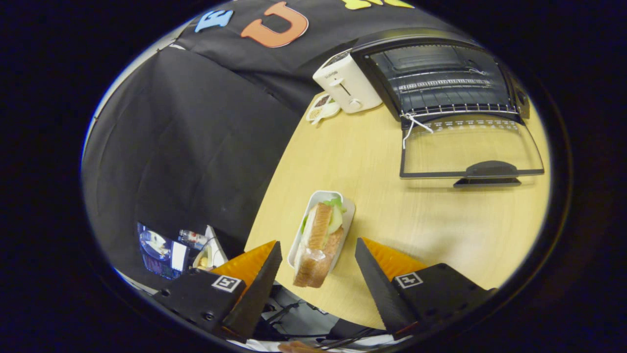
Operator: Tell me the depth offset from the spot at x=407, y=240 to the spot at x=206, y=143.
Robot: 21.2 inches
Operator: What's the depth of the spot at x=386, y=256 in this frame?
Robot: 3.8 inches
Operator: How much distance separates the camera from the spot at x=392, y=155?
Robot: 10.2 inches
